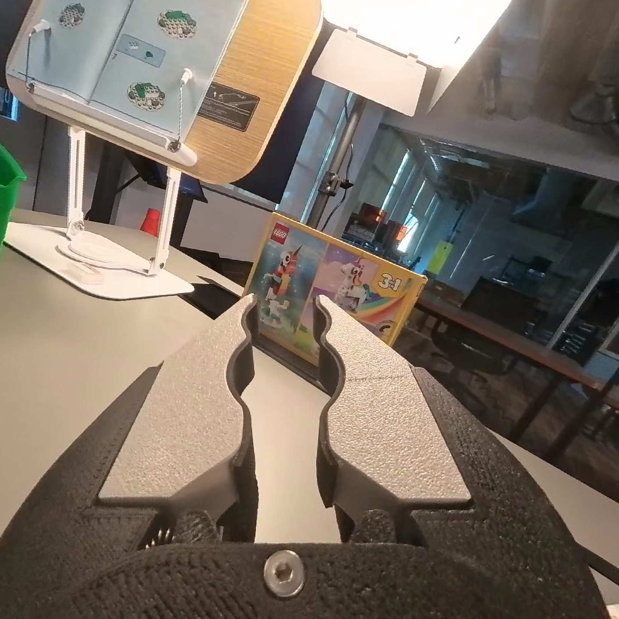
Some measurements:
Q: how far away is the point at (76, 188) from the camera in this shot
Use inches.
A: 18.1 inches
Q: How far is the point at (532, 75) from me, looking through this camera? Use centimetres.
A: 348.9 centimetres
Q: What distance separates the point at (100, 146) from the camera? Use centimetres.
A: 232.5 centimetres
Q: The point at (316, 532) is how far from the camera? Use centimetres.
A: 19.0 centimetres
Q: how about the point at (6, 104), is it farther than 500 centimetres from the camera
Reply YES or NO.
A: NO
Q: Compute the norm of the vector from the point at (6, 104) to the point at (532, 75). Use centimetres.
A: 420.2 centimetres
